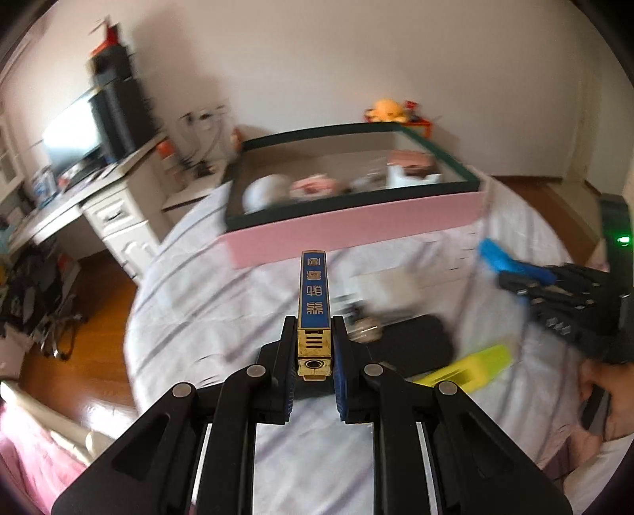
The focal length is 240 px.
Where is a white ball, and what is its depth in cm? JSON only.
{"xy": [272, 190], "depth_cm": 21.9}
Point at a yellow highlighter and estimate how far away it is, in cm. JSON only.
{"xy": [474, 370], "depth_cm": 12.5}
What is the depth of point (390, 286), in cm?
17.9
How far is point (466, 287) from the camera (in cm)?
18.9
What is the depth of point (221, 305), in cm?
20.7
